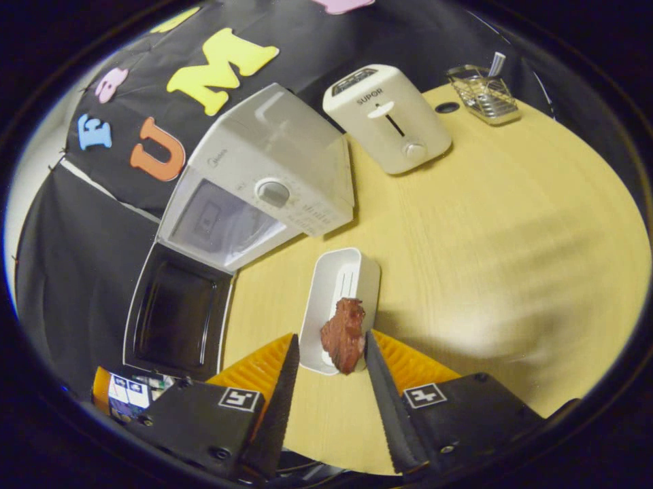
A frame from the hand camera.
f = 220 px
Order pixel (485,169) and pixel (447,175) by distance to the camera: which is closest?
Pixel (485,169)
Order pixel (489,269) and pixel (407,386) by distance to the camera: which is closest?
Pixel (407,386)
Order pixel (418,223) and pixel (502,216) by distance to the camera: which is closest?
Pixel (502,216)
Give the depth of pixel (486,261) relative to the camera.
19 centimetres
